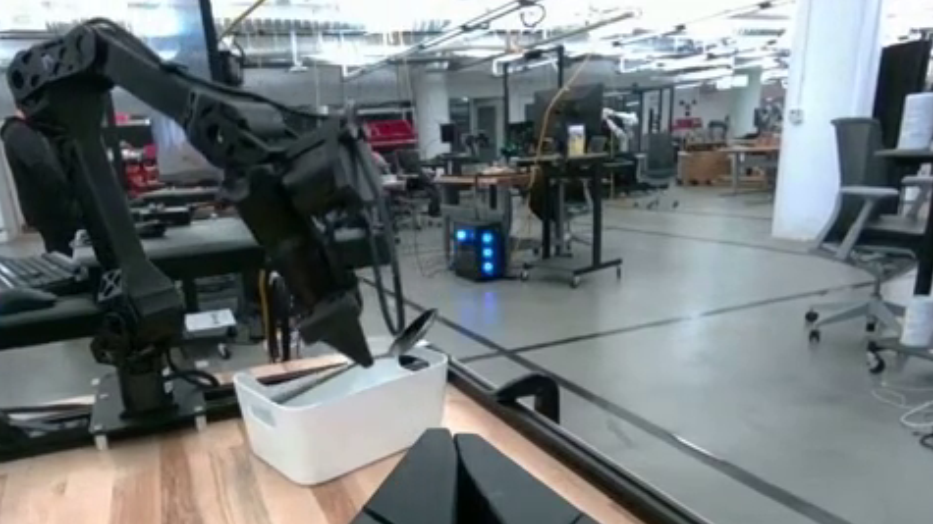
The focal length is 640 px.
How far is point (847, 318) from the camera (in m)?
3.458
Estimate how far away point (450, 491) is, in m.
0.080
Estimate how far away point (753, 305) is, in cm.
411.0
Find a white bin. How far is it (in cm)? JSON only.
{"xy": [362, 417], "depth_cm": 59.5}
